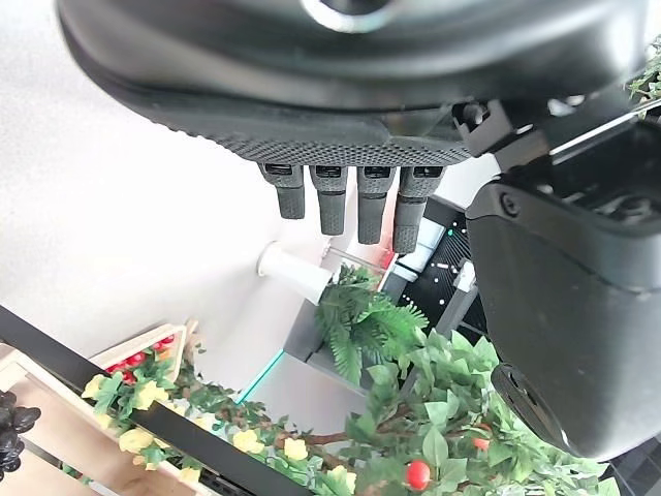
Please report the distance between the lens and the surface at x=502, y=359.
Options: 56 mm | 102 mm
102 mm
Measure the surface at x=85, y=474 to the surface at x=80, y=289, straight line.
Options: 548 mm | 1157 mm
548 mm
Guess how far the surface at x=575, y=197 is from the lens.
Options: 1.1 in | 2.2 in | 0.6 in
2.2 in
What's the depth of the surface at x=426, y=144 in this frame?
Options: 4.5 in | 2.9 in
2.9 in
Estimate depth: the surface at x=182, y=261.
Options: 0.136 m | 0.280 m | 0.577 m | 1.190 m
1.190 m
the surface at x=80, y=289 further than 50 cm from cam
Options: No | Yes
Yes
